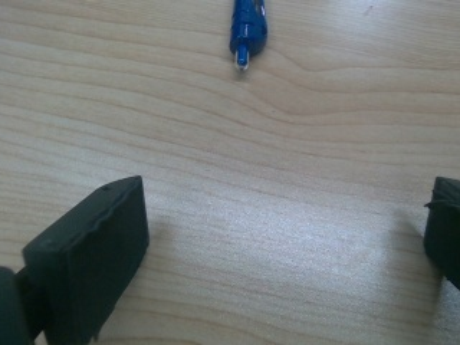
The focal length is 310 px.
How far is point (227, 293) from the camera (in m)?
0.094
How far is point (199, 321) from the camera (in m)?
0.090
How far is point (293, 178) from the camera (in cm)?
11.1
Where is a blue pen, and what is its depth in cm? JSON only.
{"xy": [249, 26], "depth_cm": 13.3}
